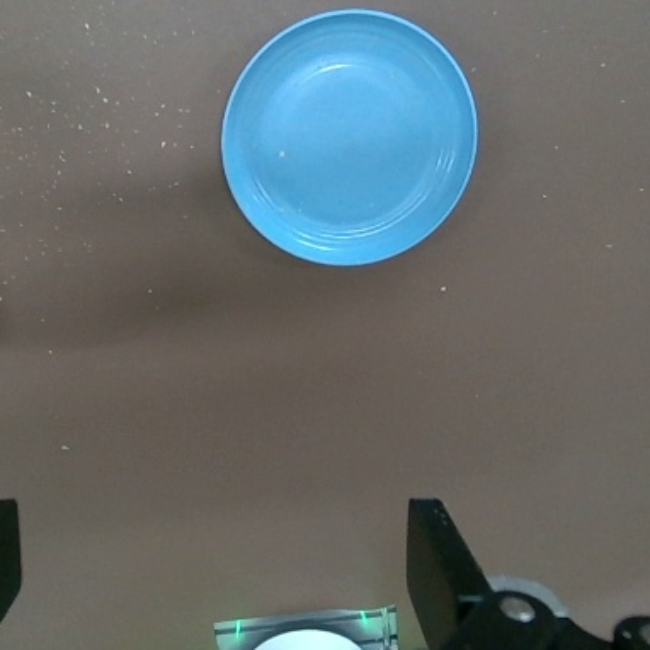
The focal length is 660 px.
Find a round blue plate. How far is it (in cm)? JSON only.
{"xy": [351, 125], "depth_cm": 52.2}
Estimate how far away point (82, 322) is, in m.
0.58
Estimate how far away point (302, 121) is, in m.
0.52
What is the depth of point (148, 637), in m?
0.70
